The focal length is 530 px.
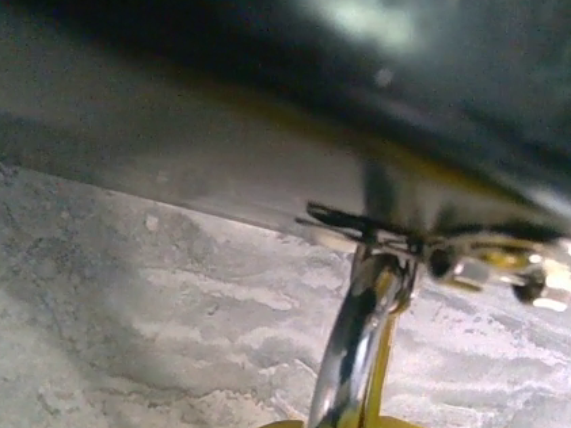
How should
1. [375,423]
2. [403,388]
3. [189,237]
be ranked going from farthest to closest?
[403,388] → [189,237] → [375,423]

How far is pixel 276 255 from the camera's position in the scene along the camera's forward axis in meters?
0.112

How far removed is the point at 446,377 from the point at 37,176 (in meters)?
0.106

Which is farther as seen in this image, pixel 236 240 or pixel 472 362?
pixel 472 362

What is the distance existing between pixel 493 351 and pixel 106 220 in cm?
10.8

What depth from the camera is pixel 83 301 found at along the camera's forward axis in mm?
95

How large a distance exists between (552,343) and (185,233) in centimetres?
11.9

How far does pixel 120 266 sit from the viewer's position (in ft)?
0.321

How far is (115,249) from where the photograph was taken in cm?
9.8

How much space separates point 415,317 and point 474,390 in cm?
3.1

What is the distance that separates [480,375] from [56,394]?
0.348 ft

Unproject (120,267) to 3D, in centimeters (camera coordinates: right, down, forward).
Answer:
(-3.0, 1.0, 9.8)

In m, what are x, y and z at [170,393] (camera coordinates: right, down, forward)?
(-0.022, 0.035, 0.102)

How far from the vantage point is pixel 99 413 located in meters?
0.096

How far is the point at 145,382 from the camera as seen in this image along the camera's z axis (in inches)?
3.93

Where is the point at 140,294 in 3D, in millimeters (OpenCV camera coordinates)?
(-27, 15, 99)

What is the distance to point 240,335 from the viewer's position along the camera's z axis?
109mm

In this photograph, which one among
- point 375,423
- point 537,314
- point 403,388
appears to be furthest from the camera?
point 537,314

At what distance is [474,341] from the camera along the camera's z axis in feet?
0.457

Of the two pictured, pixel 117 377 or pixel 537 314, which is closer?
pixel 117 377

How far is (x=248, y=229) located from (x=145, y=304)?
0.98 inches

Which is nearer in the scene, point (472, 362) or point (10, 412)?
point (10, 412)

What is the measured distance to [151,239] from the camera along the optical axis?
3.95 inches
